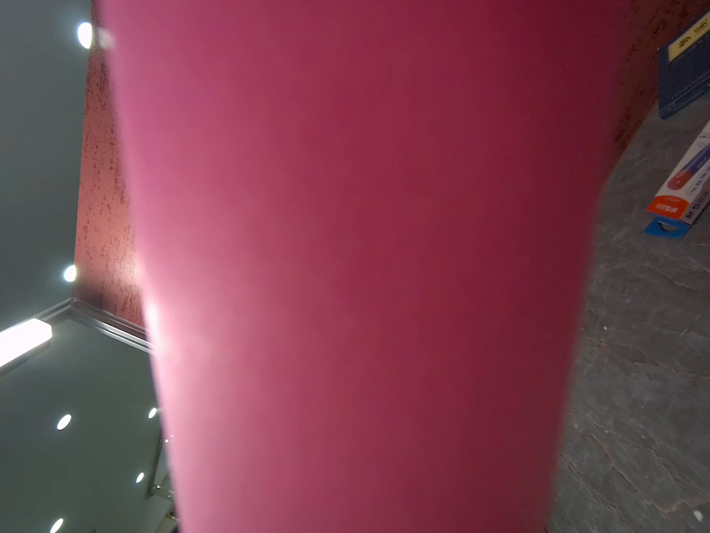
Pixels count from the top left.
1. What's the 3D distance pixel x=658, y=241 to pixel x=82, y=266?
[A] 619 millimeters
[B] 1073 millimeters
B
2. Please report the distance between the lens and pixel x=694, y=330.
[A] 71 millimeters
[B] 318 millimeters
[C] 150 millimeters
[D] 673 millimeters
B
3. From the camera, how far is pixel x=82, y=266?
[A] 2738 millimeters
[B] 1412 millimeters
[C] 375 millimeters
[D] 728 millimeters
D
4. Looking at this photo, what's the depth of pixel x=670, y=51?
[A] 2063 millimeters
[B] 458 millimeters
[C] 972 millimeters
B
